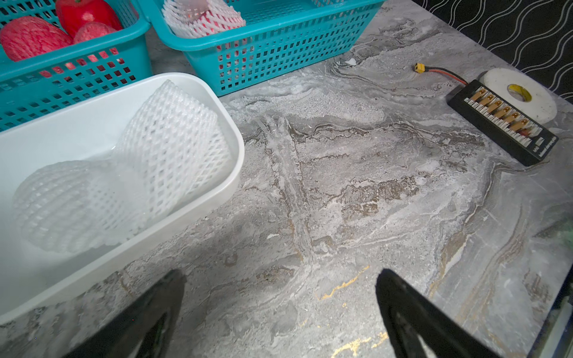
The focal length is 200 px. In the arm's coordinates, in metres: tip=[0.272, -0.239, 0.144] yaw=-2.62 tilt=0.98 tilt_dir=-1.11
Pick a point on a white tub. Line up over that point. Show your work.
White tub: at (236, 148)
Where the gripper would land: (271, 285)
Offset right in the image ≈ -0.041 m
Offset up in the image ≈ 0.116 m
Image right, in the arm's axes = (cos(yaw), sin(yaw)) = (cos(-2.62), sin(-2.62)) = (-0.867, -0.498)
Image up, in the arm's axes = (-sin(yaw), cos(yaw)) = (0.498, -0.867)
Move = offset right × image right + offset up × image up = -0.041 × (-0.867, -0.498) + 0.116 × (0.498, -0.867) = (0.093, -0.080) m
New position = tip + move = (0.272, -0.239) + (0.093, -0.080) = (0.365, -0.319) m
Distance to move = √(0.093² + (-0.080)²) = 0.123 m
Lined up to begin with (within 0.02 m)? 0.123 ≥ 0.02, so no
